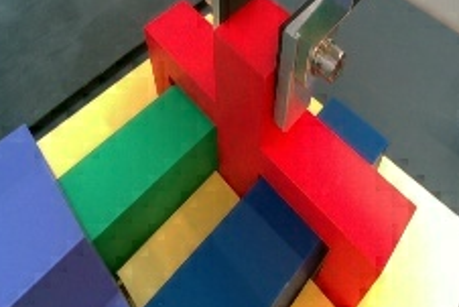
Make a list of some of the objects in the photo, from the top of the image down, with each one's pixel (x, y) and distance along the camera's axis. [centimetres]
- yellow board: [72, 141]; 21.1 cm
- blue block: [370, 145]; 16.8 cm
- green block: [120, 194]; 15.9 cm
- blue block: [263, 198]; 15.6 cm

